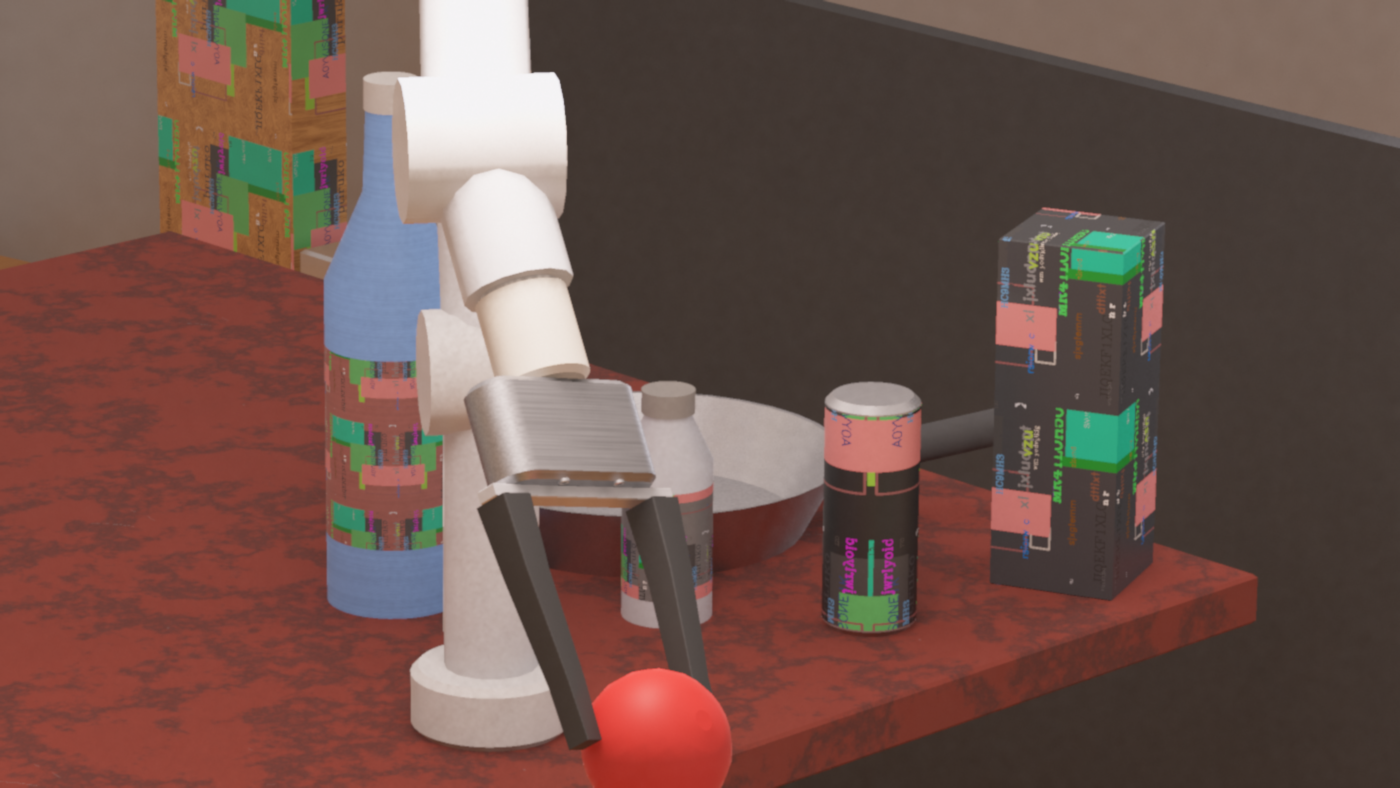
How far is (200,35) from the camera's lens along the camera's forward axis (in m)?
6.384

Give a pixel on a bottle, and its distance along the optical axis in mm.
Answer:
[380, 397], 2979 mm

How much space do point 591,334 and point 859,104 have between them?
0.350 m

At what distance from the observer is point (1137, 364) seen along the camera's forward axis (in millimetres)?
3045

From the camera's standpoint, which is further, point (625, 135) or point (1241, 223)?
point (625, 135)

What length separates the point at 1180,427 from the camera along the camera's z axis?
3.543 m

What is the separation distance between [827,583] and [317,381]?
0.560 meters

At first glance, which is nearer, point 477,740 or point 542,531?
point 477,740

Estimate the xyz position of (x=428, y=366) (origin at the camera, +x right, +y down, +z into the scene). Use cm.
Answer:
(-13.9, -1.4, 277.1)

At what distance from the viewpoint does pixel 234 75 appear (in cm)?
635.2

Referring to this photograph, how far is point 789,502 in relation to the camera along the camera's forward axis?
3.091 metres

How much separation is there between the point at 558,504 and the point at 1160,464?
125.6 centimetres

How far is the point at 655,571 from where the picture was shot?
238.6 centimetres

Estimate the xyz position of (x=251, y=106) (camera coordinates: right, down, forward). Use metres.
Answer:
(-0.526, -0.337, 6.340)

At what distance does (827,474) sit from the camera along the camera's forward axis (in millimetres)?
2982

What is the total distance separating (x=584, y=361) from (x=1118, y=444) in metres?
0.713

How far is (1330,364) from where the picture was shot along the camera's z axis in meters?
3.438
